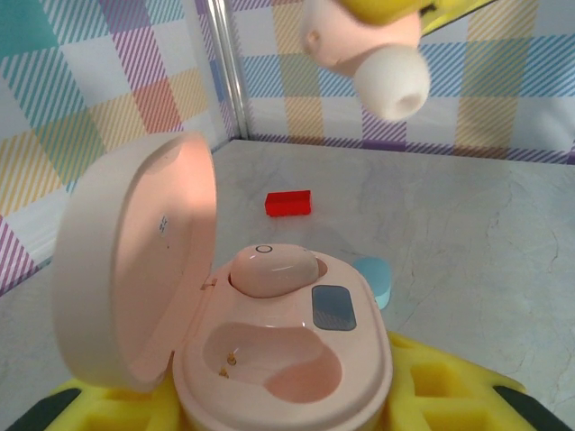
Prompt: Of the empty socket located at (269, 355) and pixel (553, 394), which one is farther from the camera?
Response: Pixel (553, 394) is more distant.

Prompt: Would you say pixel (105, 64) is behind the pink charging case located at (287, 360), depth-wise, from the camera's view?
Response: yes

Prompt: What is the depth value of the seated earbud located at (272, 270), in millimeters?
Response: Close to 78 mm.

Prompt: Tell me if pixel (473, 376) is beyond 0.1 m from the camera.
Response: no

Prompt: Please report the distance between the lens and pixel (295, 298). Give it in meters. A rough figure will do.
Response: I'd say 0.08 m.

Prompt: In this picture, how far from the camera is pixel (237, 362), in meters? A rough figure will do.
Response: Looks like 0.06 m.

